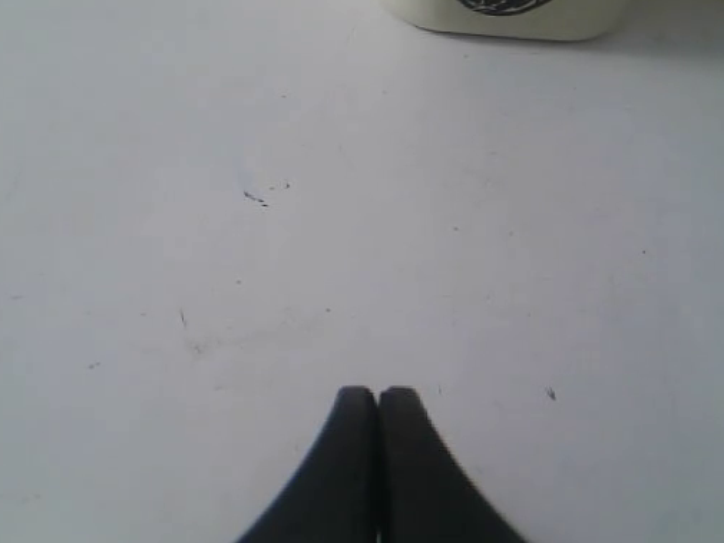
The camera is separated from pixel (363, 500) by 84 mm.
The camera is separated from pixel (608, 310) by 228 mm.
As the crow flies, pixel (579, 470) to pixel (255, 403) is 88 mm.
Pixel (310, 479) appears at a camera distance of 87 mm.
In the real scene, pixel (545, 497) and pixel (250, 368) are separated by 85 mm, point to point.
